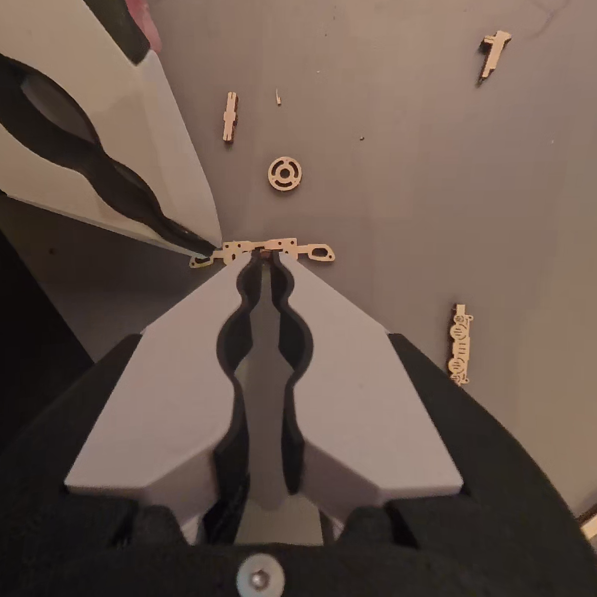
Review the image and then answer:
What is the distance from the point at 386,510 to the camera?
0.06m

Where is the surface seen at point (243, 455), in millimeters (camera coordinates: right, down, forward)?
(-11, 29, 76)

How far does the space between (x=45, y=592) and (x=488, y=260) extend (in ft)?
0.52

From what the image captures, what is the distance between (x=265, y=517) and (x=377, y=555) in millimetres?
129

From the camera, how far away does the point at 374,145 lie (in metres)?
0.16

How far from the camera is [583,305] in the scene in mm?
157

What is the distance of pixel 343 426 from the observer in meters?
0.07

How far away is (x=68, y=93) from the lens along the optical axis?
0.10m

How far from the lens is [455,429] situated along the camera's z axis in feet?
0.25

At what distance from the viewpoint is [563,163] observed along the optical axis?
0.16 metres

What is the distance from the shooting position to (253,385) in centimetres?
16.5

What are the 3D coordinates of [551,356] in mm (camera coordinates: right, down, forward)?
(91, 21, 159)

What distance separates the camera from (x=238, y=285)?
0.367ft

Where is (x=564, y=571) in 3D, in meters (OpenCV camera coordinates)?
(0.035, 0.036, 0.058)
